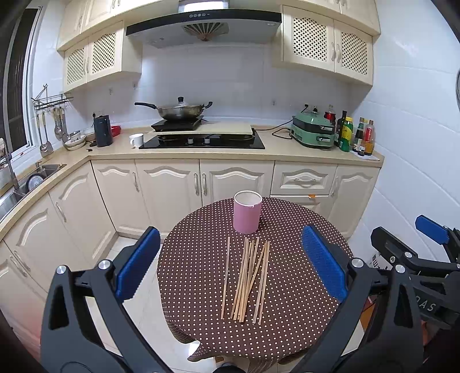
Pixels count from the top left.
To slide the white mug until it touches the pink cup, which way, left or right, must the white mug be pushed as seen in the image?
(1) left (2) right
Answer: (2) right
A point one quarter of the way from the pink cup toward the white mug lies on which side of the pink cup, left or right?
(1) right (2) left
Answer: (2) left
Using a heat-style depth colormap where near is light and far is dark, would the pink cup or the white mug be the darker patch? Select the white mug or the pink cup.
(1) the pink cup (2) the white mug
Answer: (2) the white mug
